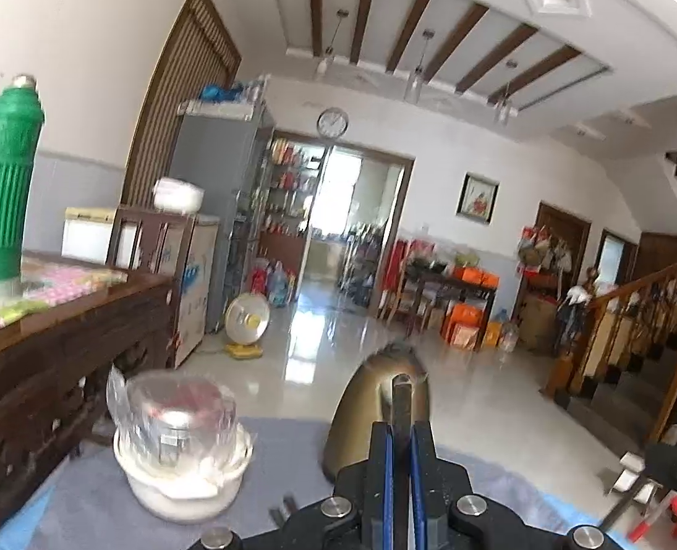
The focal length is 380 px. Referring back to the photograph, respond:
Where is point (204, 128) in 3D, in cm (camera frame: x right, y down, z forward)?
(-104.8, -114.6, 264.9)

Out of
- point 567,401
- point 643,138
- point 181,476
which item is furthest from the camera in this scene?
point 643,138

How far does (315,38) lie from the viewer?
3.149m

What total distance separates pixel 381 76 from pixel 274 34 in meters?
1.264

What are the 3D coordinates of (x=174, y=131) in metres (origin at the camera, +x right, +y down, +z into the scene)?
(-1.299, -1.143, 2.628)

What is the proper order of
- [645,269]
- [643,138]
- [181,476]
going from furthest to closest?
[645,269]
[643,138]
[181,476]

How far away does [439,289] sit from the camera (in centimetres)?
430.5

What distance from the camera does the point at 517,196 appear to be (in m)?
4.573

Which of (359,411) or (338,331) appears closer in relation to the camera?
(359,411)

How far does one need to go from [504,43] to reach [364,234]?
9.614ft

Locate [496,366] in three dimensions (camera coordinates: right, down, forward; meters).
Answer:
(1.593, 0.907, 3.515)

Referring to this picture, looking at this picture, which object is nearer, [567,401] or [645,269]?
[567,401]

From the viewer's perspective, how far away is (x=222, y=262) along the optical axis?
273.9 cm

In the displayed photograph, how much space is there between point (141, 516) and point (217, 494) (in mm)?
119

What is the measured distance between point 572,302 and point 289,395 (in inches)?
89.35

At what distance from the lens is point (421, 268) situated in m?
4.215

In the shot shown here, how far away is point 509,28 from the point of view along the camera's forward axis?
2229 mm

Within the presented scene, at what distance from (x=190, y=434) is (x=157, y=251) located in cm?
124.1

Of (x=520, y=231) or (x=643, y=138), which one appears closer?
(x=643, y=138)

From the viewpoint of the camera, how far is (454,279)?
13.226 ft

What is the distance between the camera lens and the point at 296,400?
6.753 ft

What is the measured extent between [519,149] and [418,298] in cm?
246.0

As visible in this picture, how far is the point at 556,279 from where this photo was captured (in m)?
4.695
